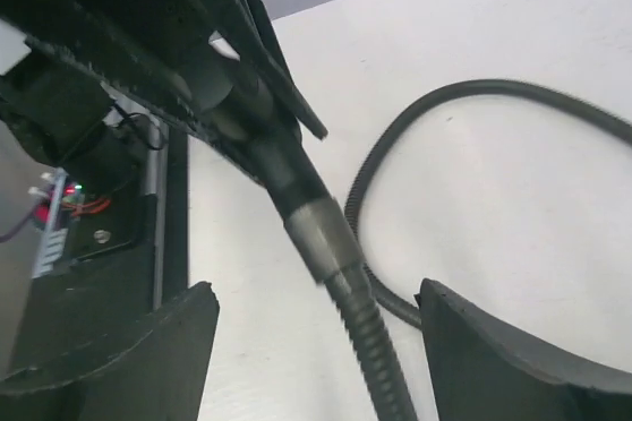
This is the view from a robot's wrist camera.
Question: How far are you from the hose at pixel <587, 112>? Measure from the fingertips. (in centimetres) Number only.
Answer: 35.4

